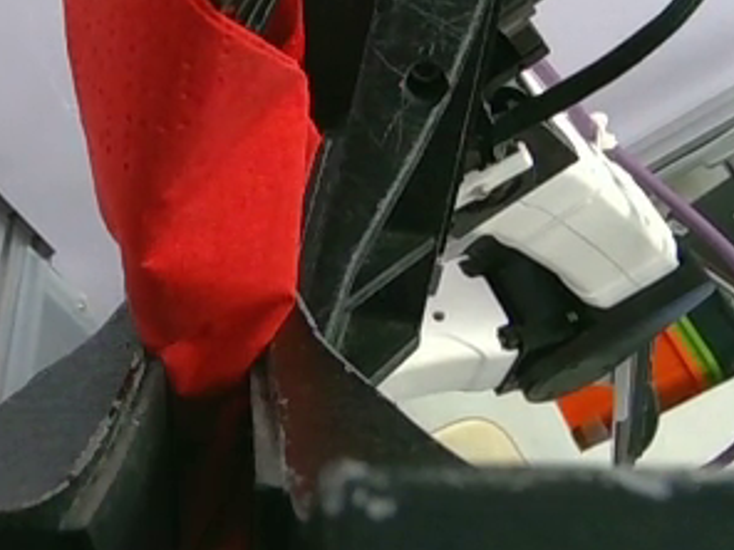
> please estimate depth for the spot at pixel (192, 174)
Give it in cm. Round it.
The depth is 10 centimeters.
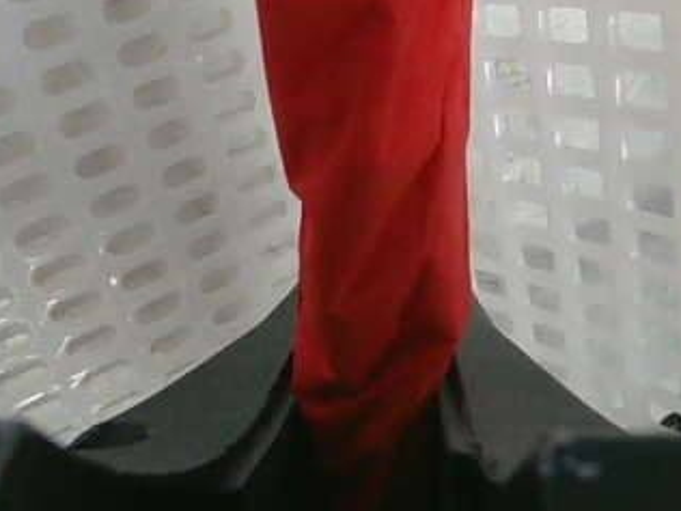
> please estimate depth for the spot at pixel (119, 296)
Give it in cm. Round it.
The depth is 20 centimeters.
